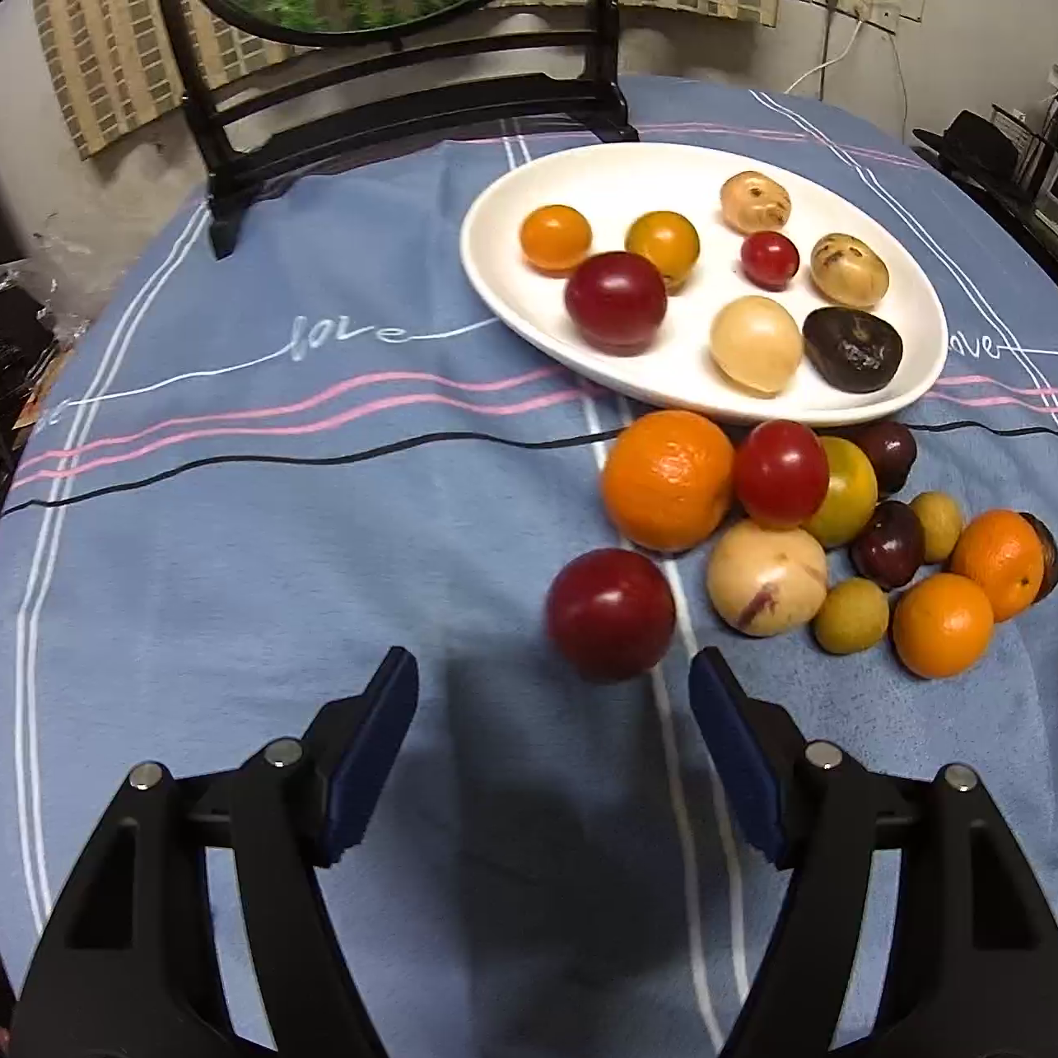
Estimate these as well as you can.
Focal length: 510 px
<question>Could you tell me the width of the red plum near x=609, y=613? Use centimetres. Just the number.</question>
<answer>3.6</answer>
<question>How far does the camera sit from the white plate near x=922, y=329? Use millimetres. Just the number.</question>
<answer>193</answer>
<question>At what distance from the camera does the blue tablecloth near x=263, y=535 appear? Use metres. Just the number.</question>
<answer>0.173</answer>
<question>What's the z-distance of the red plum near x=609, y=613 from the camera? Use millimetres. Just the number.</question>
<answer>130</answer>
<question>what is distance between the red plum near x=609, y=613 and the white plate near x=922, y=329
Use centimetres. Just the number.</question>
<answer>22.1</answer>
